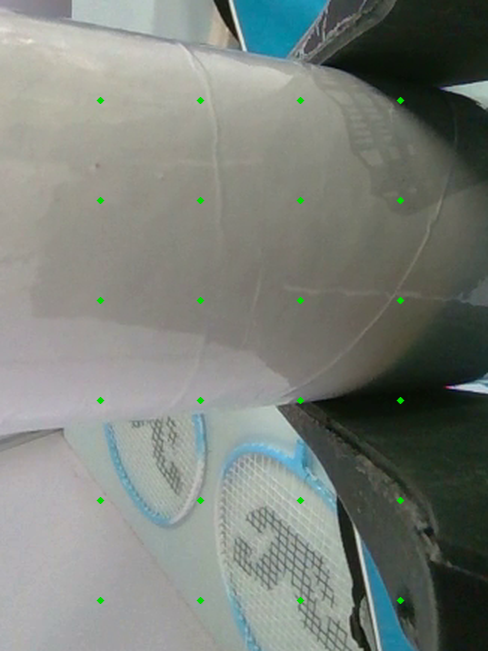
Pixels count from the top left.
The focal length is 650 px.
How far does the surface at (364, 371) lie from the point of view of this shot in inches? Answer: 4.1 inches
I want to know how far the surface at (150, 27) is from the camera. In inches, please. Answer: 22.1 inches
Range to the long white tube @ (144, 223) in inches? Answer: 2.9 inches
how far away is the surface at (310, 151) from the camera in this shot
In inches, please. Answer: 3.4 inches
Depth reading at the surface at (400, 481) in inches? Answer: 3.3 inches
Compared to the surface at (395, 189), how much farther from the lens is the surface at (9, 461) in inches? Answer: 33.3 inches
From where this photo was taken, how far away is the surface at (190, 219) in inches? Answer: 3.0 inches
